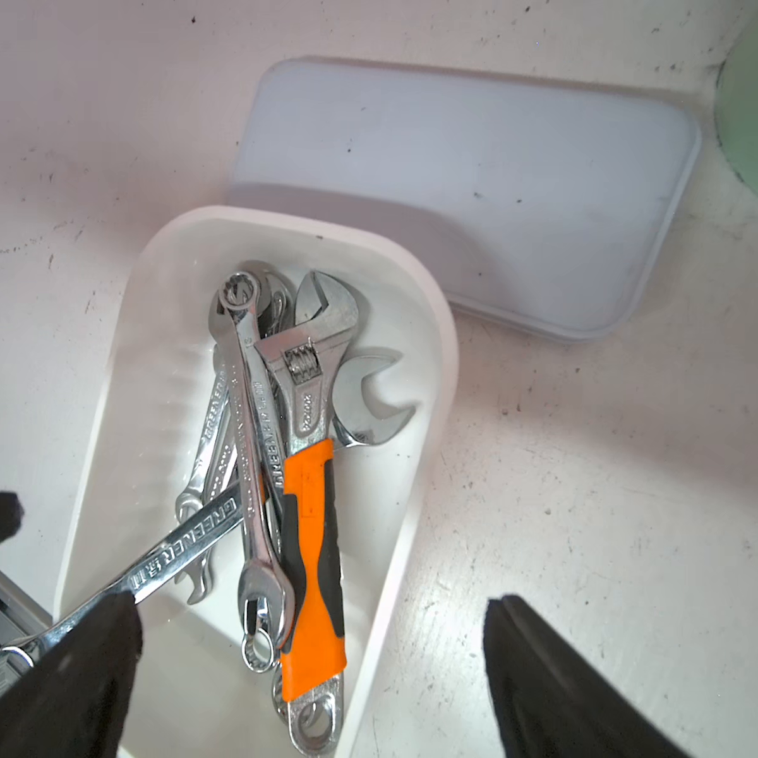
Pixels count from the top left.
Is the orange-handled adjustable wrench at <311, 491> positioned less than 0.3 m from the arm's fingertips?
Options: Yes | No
Yes

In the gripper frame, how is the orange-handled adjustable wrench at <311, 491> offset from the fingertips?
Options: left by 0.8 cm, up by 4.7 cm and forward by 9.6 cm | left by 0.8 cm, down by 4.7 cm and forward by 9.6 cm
left by 0.8 cm, down by 4.7 cm and forward by 9.6 cm

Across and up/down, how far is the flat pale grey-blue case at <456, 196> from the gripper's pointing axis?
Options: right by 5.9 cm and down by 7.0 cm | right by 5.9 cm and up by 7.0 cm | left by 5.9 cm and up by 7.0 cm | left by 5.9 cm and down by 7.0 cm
right by 5.9 cm and up by 7.0 cm

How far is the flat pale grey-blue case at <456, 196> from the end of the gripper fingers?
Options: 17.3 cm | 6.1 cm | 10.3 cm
17.3 cm

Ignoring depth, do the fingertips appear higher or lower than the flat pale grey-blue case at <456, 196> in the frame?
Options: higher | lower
lower

